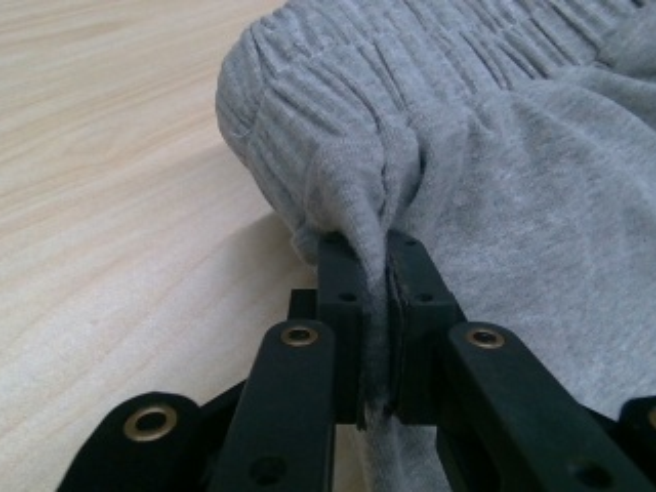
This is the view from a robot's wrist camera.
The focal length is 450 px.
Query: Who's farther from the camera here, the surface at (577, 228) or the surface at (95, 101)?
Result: the surface at (95, 101)
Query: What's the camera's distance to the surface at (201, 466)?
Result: 6.2 cm
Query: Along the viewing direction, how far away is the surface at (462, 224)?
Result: 12.1 cm
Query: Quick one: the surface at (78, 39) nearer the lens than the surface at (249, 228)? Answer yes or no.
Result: no
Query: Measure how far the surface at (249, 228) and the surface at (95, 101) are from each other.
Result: 8.5 cm
